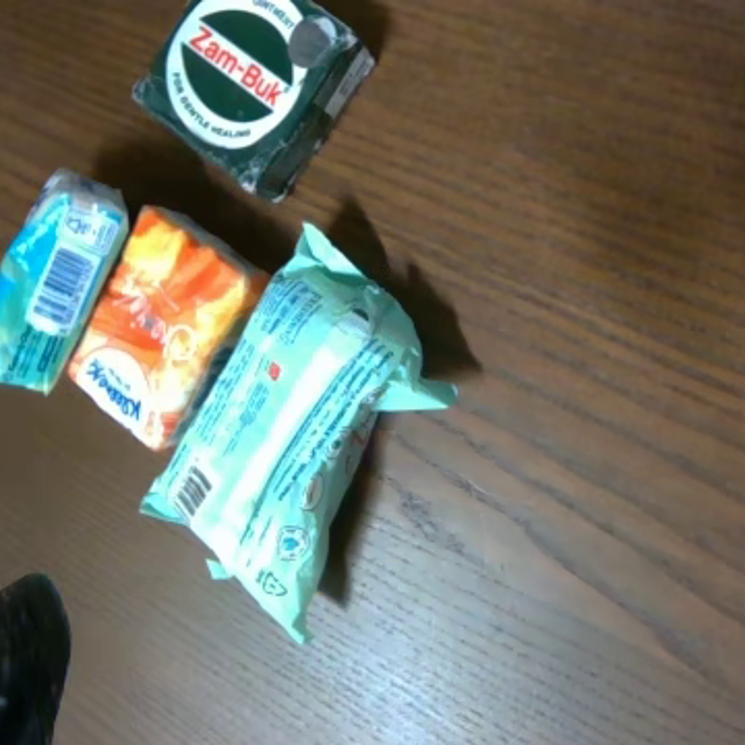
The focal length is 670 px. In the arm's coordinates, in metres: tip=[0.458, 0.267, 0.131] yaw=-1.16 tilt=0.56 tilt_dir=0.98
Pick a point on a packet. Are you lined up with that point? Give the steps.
Packet: at (181, 292)
Where the gripper would land: (523, 490)
Offset right in the picture ≈ -0.111 m
Offset up in the picture ≈ 0.067 m
Picture right, in the arm's axes = (cos(yaw), sin(yaw)) = (cos(-1.16), sin(-1.16)) = (0.399, -0.917)
Picture up, in the arm's axes = (-sin(yaw), cos(yaw)) = (0.917, 0.399)
Move = offset right * picture right + offset up * picture up = -0.111 * (0.399, -0.917) + 0.067 * (0.917, 0.399) = (0.017, 0.129) m
Goal = tip + move = (0.458, 0.267) + (0.017, 0.129) = (0.475, 0.396) m
Length of the move = sqrt(0.017^2 + 0.129^2) = 0.130 m
Lined up (within 0.02 m)? 0.130 >= 0.02, so no
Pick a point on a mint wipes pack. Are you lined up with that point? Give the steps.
Mint wipes pack: at (323, 365)
Where the gripper would land: (523, 490)
Offset right in the picture ≈ -0.056 m
Offset up in the picture ≈ 0.041 m
Picture right, in the arm's axes = (cos(yaw), sin(yaw)) = (cos(-1.16), sin(-1.16)) = (0.399, -0.917)
Picture up, in the arm's axes = (-sin(yaw), cos(yaw)) = (0.917, 0.399)
Move = offset right * picture right + offset up * picture up = -0.056 * (0.399, -0.917) + 0.041 * (0.917, 0.399) = (0.015, 0.068) m
Goal = tip + move = (0.458, 0.267) + (0.015, 0.068) = (0.473, 0.335) m
Length of the move = sqrt(0.015^2 + 0.068^2) = 0.070 m
Lined up (within 0.02 m)? 0.070 >= 0.02, so no
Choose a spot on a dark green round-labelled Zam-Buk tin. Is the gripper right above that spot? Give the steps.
Dark green round-labelled Zam-Buk tin: at (259, 69)
Where the gripper would land: (523, 490)
Offset right in the picture ≈ -0.083 m
Offset up in the picture ≈ 0.142 m
Picture right, in the arm's axes = (cos(yaw), sin(yaw)) = (cos(-1.16), sin(-1.16)) = (0.399, -0.917)
Picture up, in the arm's axes = (-sin(yaw), cos(yaw)) = (0.917, 0.399)
Move = offset right * picture right + offset up * picture up = -0.083 * (0.399, -0.917) + 0.142 * (0.917, 0.399) = (0.097, 0.133) m
Goal = tip + move = (0.458, 0.267) + (0.097, 0.133) = (0.555, 0.400) m
Length of the move = sqrt(0.097^2 + 0.133^2) = 0.165 m
Lined up (within 0.02 m)? 0.165 >= 0.02, so no
